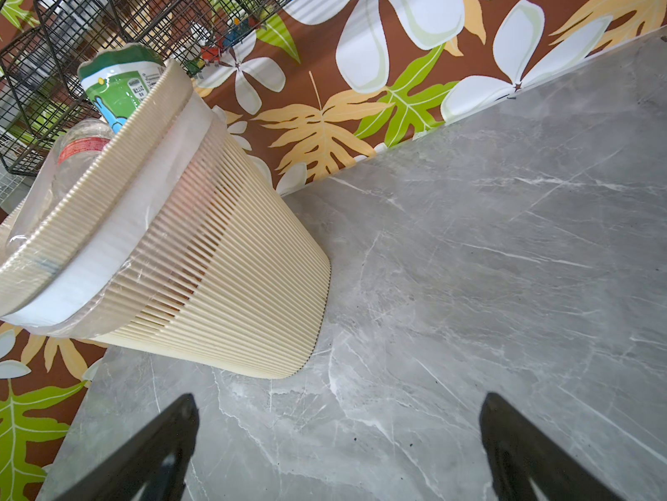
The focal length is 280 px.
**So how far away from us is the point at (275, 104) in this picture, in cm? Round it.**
50 centimeters

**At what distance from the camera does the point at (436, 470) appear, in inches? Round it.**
10 inches

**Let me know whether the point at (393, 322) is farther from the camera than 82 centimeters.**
nope

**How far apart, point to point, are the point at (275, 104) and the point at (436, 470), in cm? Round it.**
53 centimeters

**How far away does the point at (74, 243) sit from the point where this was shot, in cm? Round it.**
17 centimeters

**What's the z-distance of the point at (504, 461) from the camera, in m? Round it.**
0.08 meters

